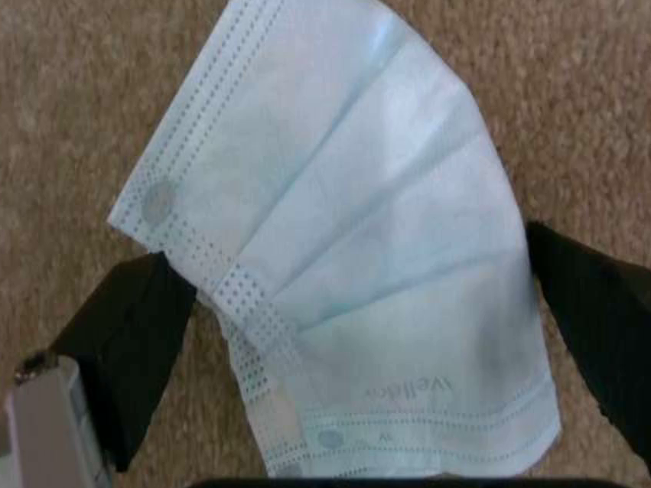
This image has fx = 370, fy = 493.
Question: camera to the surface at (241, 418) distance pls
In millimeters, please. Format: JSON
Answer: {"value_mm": 124}

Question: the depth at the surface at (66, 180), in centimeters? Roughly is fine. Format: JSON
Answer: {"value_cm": 12}

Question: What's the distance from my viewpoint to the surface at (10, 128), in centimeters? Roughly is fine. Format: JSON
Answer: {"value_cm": 12}

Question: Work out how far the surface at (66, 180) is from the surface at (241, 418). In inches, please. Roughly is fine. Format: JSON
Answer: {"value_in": 3}

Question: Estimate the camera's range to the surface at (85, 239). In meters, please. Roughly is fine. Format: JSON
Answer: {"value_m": 0.12}

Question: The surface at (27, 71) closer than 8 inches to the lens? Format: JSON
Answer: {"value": true}

